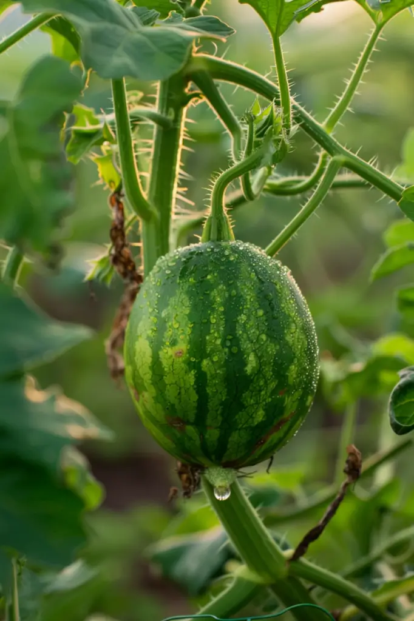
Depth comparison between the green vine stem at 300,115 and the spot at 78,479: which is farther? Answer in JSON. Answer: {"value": "spot at 78,479"}
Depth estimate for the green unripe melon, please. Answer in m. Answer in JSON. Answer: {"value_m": 0.313}
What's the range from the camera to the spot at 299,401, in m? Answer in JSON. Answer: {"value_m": 0.324}
